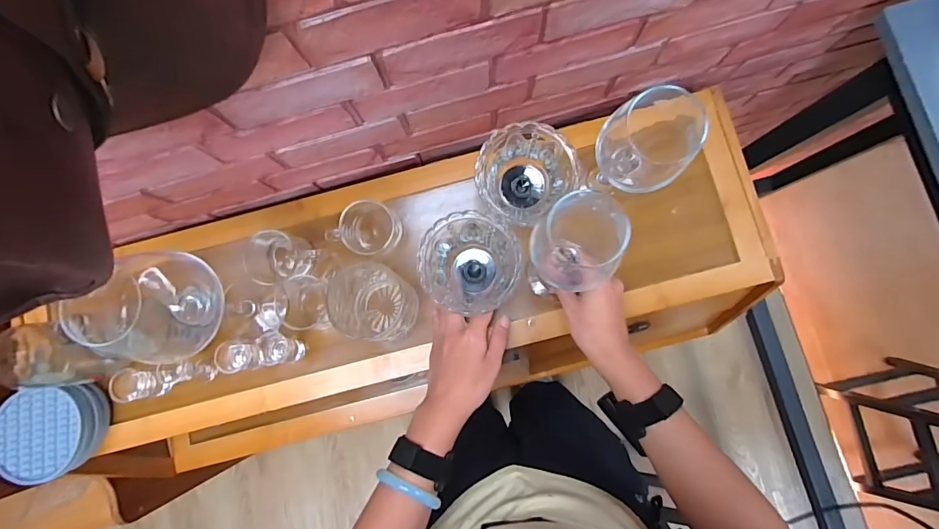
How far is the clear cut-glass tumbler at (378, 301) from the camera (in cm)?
49.9
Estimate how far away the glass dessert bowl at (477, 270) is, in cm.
45.5
